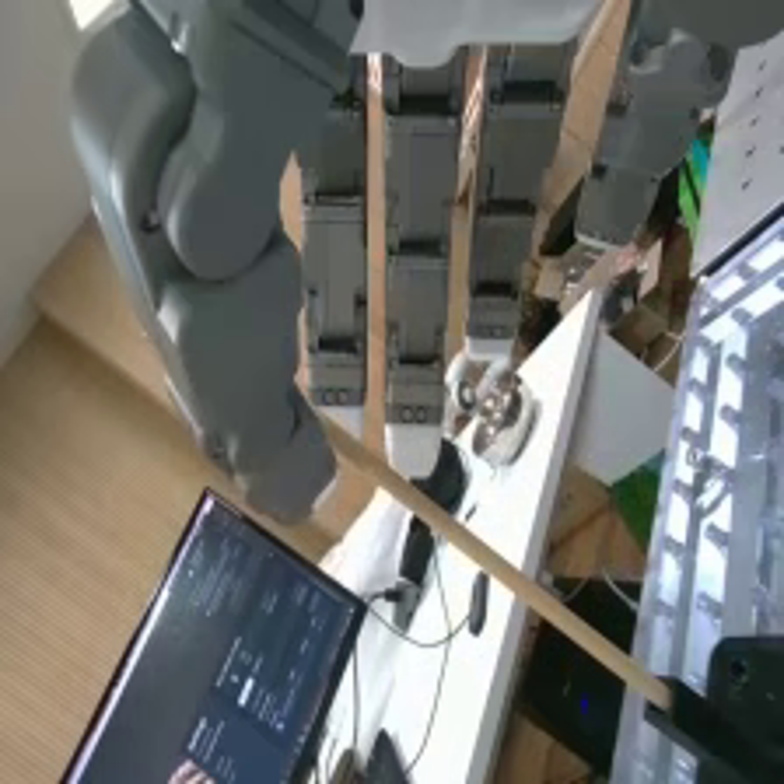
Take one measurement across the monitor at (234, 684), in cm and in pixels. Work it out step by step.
Physical span: about 32.8 cm
Edge pixels: (133, 634), (319, 726)
Span in pixels = sqrt((319 - 133)^2 + (726 - 634)^2) = 208 px
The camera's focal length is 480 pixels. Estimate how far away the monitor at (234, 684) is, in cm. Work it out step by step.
Distance = focal length * physical span / span in pixels = 480 * 32.8 / 208 = 75.7 cm
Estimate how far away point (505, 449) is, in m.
0.684
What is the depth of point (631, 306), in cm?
193.2
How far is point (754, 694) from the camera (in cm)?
16.2
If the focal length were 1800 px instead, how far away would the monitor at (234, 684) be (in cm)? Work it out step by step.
Distance = focal length * physical span / span in pixels = 1800 * 32.8 / 208 = 283.8 cm
